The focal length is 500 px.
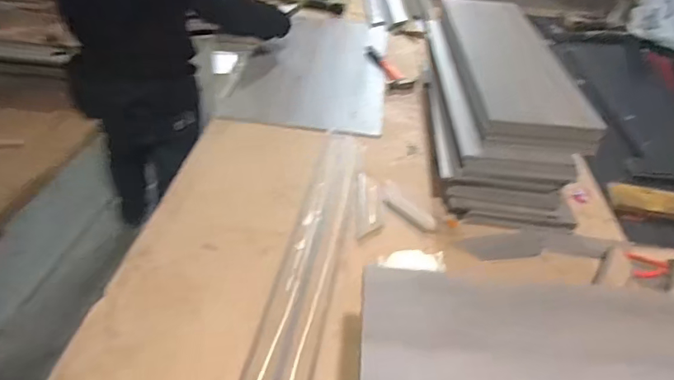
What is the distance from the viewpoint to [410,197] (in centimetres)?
95.9

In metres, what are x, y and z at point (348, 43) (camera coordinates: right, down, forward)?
(0.035, -0.446, 1.537)

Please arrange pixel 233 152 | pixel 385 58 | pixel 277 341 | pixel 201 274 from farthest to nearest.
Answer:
pixel 385 58, pixel 233 152, pixel 201 274, pixel 277 341

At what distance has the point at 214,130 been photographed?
105.1 centimetres

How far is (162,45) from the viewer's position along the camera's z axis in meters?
1.417

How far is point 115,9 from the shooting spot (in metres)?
1.344

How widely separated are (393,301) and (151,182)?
4.164ft

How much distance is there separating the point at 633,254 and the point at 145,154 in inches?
51.93

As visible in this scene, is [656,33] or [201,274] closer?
[201,274]

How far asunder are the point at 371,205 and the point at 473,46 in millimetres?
432

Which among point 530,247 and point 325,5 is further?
point 325,5

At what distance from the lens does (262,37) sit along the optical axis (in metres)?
1.349

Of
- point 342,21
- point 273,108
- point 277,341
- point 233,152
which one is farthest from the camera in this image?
point 342,21

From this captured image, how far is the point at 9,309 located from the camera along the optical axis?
5.265 feet

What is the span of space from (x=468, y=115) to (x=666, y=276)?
1.394 ft

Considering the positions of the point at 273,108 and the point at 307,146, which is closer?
the point at 307,146

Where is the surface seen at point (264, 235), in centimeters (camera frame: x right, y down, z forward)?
(-12.4, 7.8, 86.1)

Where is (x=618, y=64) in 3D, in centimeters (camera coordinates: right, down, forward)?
(86.0, -38.2, 154.1)

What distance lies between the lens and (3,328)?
1.589m

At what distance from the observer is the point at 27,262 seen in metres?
1.649

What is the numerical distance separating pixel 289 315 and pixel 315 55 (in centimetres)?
91.4

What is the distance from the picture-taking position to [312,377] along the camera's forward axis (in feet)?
2.146

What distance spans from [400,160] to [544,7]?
1092 mm
